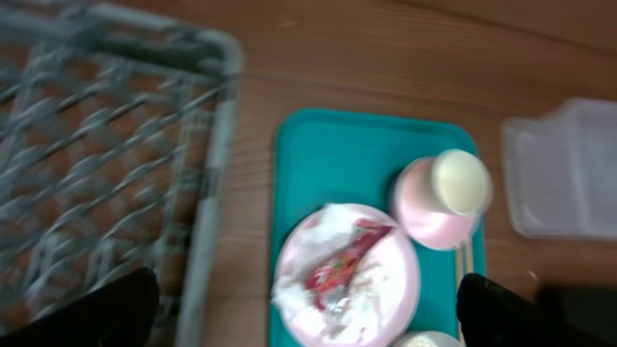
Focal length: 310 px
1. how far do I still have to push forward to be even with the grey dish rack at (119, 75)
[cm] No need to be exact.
The gripper's remaining advance to be level with the grey dish rack at (119, 75) is 30 cm.
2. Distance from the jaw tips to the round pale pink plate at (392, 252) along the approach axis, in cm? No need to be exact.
The gripper's remaining advance to be level with the round pale pink plate at (392, 252) is 26 cm.
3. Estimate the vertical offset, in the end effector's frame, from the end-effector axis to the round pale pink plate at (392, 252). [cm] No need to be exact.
The gripper's vertical error to the round pale pink plate at (392, 252), expressed in its own frame, is 20 cm down.
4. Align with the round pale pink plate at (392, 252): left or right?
To bring the tool in line with the round pale pink plate at (392, 252), nudge it right.
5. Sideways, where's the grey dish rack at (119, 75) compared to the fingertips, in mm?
Centering the tool tip on the grey dish rack at (119, 75) calls for a sideways translation of 220 mm left.
